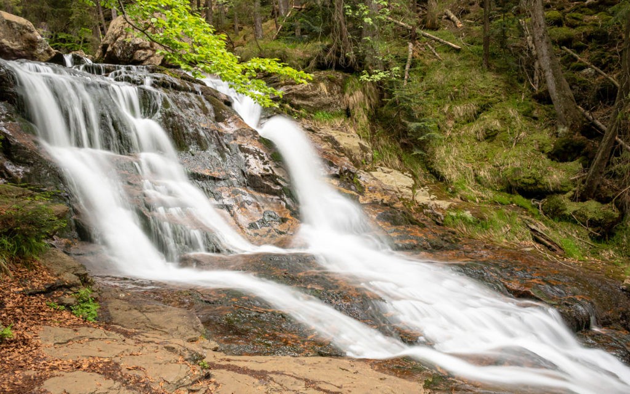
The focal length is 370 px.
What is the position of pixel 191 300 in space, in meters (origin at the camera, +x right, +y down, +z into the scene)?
(-1.62, 1.36, 4.80)

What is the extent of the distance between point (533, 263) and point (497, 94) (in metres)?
7.98

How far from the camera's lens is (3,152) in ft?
20.3

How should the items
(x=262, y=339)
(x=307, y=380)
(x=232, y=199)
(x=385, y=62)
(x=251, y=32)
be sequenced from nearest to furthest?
(x=307, y=380) < (x=262, y=339) < (x=232, y=199) < (x=385, y=62) < (x=251, y=32)

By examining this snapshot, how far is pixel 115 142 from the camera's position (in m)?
8.35

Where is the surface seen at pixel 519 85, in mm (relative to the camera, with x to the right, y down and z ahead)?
(7765, -4215, 13938)

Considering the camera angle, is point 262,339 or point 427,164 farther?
point 427,164

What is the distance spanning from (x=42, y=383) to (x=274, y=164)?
780 centimetres

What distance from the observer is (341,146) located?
11672 millimetres

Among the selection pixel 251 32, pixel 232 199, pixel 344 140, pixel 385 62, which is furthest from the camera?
pixel 251 32

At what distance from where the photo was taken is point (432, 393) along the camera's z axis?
343 cm

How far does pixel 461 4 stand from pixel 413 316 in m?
20.1

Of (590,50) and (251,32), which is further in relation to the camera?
(251,32)

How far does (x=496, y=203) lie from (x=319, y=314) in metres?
7.87

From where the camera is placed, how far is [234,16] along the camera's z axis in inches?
923

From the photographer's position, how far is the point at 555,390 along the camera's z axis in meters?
4.12

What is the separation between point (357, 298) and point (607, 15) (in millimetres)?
16144

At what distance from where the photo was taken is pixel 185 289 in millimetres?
5215

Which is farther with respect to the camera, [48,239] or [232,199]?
[232,199]

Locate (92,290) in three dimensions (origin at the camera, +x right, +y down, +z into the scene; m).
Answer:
(-2.64, 1.11, 4.36)

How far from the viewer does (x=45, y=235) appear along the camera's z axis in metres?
4.46

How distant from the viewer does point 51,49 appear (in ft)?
39.0

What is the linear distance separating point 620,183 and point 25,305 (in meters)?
12.5
